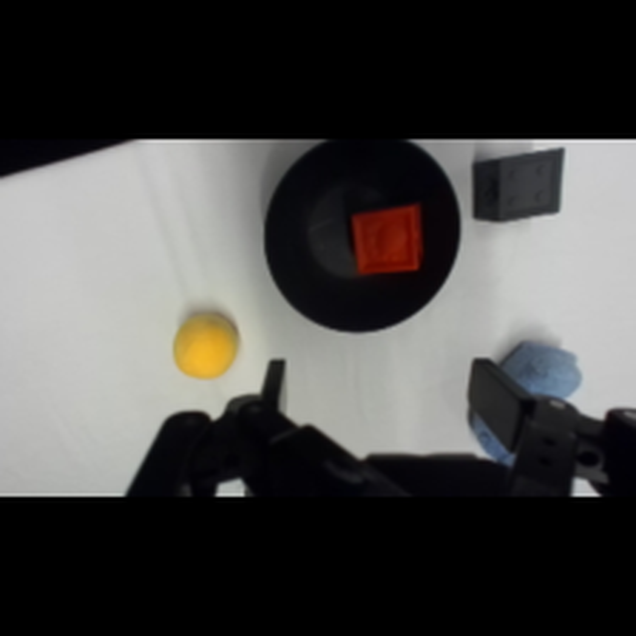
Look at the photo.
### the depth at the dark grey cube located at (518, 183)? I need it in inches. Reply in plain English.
From the lens, the dark grey cube located at (518, 183) is about 12.3 in away.

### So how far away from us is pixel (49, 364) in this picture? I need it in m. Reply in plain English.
The depth of pixel (49, 364) is 0.414 m.

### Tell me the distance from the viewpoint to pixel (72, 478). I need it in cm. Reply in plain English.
The range from the camera to pixel (72, 478) is 47.1 cm.

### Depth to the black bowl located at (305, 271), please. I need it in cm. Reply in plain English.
The distance from the camera to the black bowl located at (305, 271) is 37.1 cm.

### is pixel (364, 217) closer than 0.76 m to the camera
Yes

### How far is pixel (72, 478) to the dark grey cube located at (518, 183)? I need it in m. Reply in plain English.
Between pixel (72, 478) and the dark grey cube located at (518, 183), the distance is 0.642 m.

